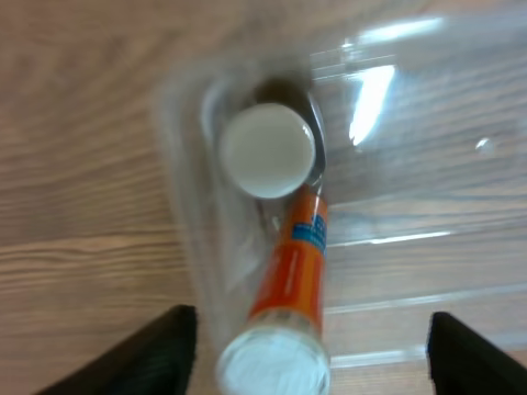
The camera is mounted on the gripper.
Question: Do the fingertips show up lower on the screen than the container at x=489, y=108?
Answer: Yes

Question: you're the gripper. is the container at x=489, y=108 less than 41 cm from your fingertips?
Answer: Yes

